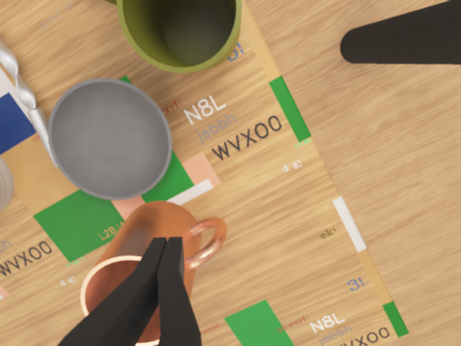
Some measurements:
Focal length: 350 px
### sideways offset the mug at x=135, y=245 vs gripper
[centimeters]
4.1 cm to the left or so.

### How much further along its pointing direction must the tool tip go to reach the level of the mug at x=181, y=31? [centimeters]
Estimated 16.8 cm.

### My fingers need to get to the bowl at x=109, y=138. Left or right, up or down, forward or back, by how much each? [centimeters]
I'd say 7.9 cm to the left, 1.9 cm up and 17.2 cm forward.

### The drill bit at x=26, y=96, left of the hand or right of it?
I'm going with left.

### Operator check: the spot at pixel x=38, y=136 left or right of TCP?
Left, I think.

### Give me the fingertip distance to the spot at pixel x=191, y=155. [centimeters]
Looks like 17.4 cm.

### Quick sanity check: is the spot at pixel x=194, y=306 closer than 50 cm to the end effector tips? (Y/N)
Y

